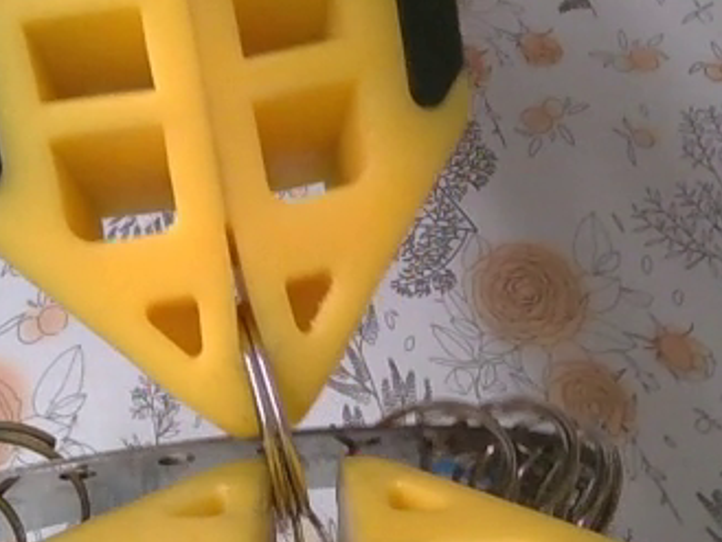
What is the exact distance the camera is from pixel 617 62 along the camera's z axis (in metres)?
0.366

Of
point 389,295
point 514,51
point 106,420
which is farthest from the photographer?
point 514,51

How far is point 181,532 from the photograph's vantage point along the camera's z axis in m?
0.075

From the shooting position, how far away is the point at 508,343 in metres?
0.303

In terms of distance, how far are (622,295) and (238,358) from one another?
0.253 m

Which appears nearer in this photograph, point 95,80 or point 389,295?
point 95,80

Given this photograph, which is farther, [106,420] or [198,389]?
[106,420]

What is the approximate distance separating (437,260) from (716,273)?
0.334 feet

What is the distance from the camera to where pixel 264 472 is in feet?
0.287

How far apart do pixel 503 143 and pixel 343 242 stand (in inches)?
10.47

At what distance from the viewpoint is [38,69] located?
0.252 feet

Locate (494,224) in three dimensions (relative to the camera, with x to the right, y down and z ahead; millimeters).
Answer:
(49, -18, 323)

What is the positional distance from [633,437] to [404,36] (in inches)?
9.35

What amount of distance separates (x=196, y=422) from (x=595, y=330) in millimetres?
140

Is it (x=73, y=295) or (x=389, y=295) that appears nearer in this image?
(x=73, y=295)

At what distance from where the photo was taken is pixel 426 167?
8.7cm

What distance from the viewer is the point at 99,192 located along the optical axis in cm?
9.0

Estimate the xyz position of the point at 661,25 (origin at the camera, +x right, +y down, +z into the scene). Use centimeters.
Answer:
(13.3, -10.9, 37.7)

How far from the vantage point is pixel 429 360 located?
29.7 cm

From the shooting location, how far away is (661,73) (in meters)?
0.364

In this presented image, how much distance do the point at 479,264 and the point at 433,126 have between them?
23.3 centimetres

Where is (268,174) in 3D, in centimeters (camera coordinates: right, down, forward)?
(-1.0, -1.1, 9.6)

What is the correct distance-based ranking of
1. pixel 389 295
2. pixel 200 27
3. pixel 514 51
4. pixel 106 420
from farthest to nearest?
1. pixel 514 51
2. pixel 389 295
3. pixel 106 420
4. pixel 200 27
